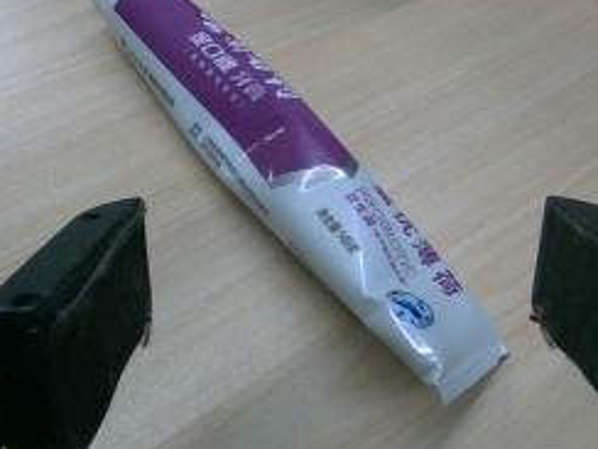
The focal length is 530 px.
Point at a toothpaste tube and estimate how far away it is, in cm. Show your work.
Location: (261, 136)
Endpoints: (251, 209), (333, 135)
Size in pixels = √((333 − 251)² + (209 − 135)²) = 110 px
Real size ≈ 3.3 cm
Distance = focal length × real size ÷ size in pixels = 530 × 3.3 ÷ 110 = 15.9 cm
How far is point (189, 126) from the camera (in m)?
0.180
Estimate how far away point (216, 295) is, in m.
0.156
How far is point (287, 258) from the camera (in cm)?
16.5
